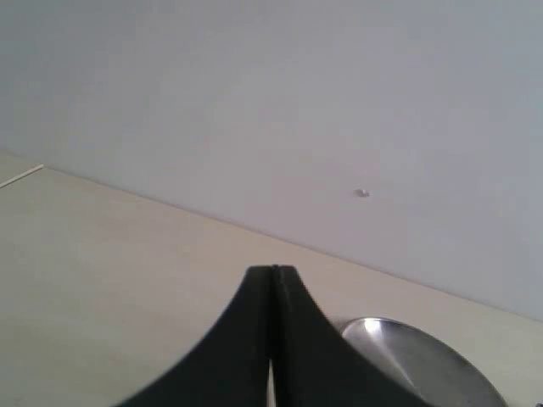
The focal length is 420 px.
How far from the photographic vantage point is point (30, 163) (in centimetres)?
71.0

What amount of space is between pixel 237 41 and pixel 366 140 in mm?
247

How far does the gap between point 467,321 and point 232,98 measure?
0.51 m

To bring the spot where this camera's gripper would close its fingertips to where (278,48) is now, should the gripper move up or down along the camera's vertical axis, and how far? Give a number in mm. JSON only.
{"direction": "up", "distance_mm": 233}

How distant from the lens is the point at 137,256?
1.810 feet

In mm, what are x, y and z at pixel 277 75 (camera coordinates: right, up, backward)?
(12, 165, -632)

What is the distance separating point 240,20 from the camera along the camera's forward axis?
0.61 m

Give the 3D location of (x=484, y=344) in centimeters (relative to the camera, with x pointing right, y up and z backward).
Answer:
(31.1, -23.3, -61.4)

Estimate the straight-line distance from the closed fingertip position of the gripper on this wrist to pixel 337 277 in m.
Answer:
0.57

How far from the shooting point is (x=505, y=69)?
0.60m

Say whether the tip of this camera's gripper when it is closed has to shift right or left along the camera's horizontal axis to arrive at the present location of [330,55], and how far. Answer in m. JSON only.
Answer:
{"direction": "right", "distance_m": 0.087}

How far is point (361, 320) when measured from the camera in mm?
532

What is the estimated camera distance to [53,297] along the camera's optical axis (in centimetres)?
43.9

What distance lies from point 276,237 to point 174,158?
8.68 inches

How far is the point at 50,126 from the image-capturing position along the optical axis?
2.273 ft

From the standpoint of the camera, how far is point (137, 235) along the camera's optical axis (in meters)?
0.60

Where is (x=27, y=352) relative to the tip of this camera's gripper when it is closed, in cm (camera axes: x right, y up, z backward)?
(-21.3, -11.4, -24.7)

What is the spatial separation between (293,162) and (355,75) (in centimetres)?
16.5

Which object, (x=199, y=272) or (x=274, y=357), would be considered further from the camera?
(x=199, y=272)

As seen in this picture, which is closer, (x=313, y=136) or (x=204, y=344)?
(x=204, y=344)

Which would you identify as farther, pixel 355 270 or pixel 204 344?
pixel 355 270

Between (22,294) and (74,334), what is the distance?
0.253ft

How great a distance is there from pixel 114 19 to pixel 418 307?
25.07 inches

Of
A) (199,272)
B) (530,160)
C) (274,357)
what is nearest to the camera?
(274,357)

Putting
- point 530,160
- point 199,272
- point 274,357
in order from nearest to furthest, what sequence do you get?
point 274,357 < point 199,272 < point 530,160

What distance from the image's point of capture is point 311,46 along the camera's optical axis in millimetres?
612

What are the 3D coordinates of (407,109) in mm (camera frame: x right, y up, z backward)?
(208, 113, -635)
